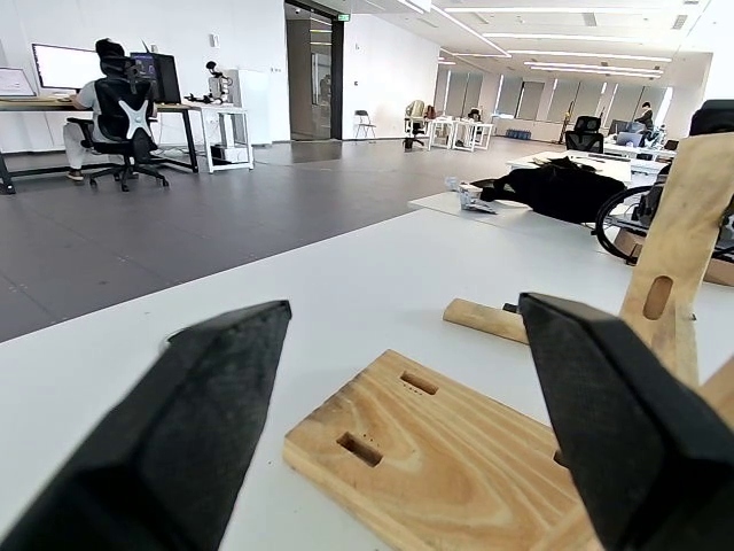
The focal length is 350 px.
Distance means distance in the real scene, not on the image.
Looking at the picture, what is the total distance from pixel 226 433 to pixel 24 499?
0.269 m

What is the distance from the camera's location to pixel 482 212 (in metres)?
0.946

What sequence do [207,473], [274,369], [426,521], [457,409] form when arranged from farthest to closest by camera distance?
1. [457,409]
2. [426,521]
3. [274,369]
4. [207,473]

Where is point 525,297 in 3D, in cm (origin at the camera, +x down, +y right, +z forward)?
(0.1, 3.8, 9.5)

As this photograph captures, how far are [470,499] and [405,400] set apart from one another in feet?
0.261

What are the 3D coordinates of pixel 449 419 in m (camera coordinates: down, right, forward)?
(0.089, 0.043, 0.243)

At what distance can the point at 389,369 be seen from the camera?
0.928 ft

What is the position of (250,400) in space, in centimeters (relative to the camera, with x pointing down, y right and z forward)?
(2.4, -3.0, 7.6)

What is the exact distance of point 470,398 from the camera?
26.1 centimetres

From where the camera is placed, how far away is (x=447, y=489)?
0.643 ft

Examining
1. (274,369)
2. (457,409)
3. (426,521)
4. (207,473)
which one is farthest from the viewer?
(457,409)

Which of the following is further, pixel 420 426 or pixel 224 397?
pixel 420 426

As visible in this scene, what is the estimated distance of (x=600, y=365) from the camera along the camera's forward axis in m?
0.062

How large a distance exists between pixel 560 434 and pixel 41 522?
3.43 inches

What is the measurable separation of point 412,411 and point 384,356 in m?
0.062

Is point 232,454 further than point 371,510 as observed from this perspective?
No

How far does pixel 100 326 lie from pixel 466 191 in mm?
880

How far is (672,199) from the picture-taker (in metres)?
0.239

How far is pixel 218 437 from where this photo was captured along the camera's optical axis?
2.52 inches

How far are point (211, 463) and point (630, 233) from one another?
0.834 m

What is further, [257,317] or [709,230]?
[709,230]

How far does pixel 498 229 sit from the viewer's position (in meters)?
0.837

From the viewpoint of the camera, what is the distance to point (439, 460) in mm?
213
